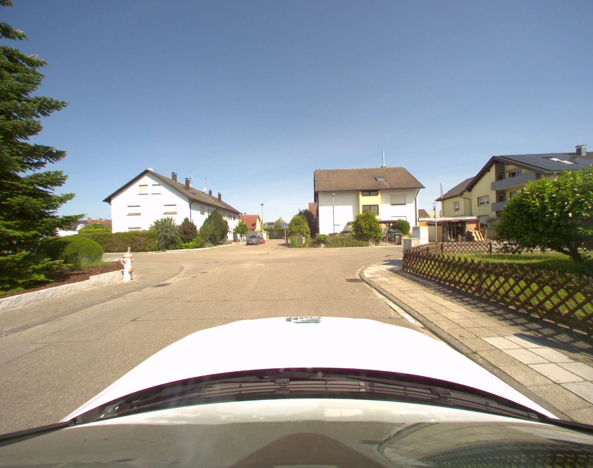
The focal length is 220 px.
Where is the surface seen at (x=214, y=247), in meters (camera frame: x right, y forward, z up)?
(-11.42, 29.37, -1.91)

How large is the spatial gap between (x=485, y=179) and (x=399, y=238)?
20.8 metres

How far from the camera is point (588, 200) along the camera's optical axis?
4834 mm

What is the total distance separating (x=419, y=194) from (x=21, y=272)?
32391mm

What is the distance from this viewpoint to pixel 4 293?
531 cm

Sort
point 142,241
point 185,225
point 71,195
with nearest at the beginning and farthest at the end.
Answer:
point 71,195 < point 142,241 < point 185,225

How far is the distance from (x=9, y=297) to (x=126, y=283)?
2587mm

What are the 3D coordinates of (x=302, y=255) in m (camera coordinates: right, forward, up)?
(0.12, 15.20, -1.51)

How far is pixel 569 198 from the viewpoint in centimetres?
509

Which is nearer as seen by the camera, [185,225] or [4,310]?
[4,310]

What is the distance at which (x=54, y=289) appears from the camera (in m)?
5.82

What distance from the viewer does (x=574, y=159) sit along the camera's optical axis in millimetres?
25441

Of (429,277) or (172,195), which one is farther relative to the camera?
(172,195)

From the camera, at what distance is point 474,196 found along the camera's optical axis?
3403 cm

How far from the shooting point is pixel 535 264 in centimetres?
729

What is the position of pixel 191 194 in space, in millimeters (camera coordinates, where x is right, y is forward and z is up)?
(-15402, 31411, 5284)

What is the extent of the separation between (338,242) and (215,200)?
31.8 m

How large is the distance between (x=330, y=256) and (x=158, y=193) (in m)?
26.0

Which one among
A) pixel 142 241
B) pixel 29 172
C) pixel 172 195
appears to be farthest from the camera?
pixel 172 195

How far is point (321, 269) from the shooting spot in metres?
9.10

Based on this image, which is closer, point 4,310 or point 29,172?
point 4,310

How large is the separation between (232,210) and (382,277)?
140 feet

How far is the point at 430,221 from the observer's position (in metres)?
27.7
